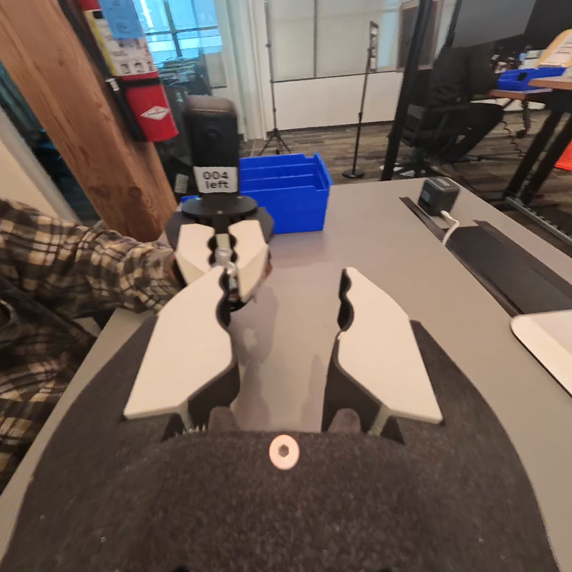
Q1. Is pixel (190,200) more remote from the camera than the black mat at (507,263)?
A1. No

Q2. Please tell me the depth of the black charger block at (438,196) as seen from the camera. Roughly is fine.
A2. Its depth is about 50cm.

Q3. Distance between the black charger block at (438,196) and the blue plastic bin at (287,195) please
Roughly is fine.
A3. They're about 32cm apart.

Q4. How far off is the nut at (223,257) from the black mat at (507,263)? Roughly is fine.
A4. Estimated: 49cm.

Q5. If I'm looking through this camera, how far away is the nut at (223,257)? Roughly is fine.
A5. Around 14cm.

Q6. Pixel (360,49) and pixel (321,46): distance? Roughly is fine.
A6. roughly 64cm

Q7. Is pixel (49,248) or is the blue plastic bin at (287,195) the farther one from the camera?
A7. The blue plastic bin at (287,195) is the more distant one.

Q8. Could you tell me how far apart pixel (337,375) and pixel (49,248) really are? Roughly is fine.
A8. About 45cm apart.

